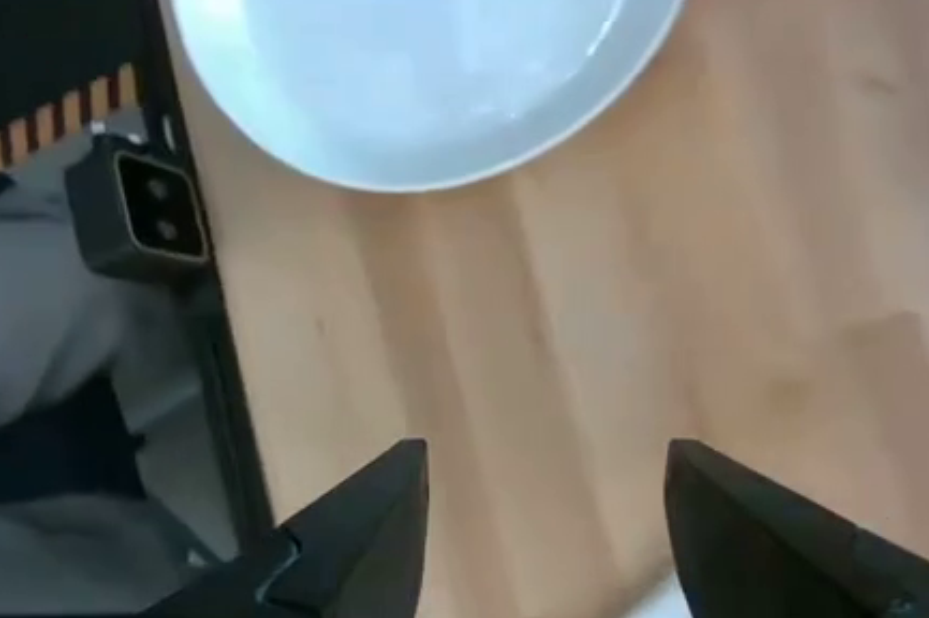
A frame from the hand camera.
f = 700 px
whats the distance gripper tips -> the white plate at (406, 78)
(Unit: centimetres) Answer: 24.2 cm in a straight line.
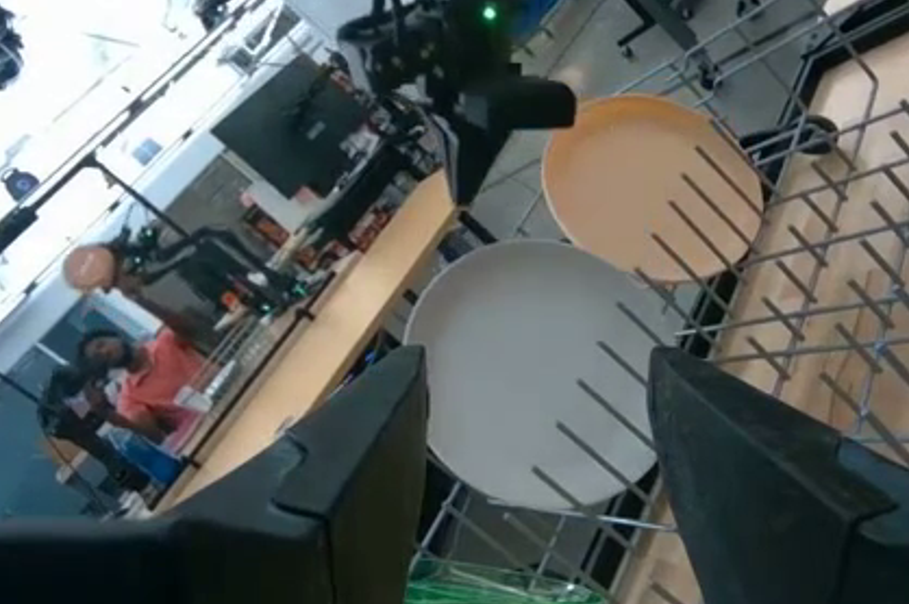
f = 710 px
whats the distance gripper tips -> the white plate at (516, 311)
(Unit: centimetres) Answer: 40.6 cm in a straight line.
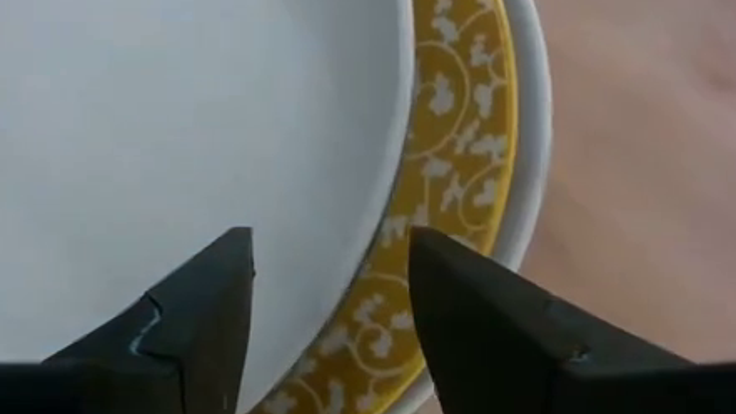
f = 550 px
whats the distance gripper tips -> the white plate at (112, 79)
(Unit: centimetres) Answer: 9.6 cm in a straight line.
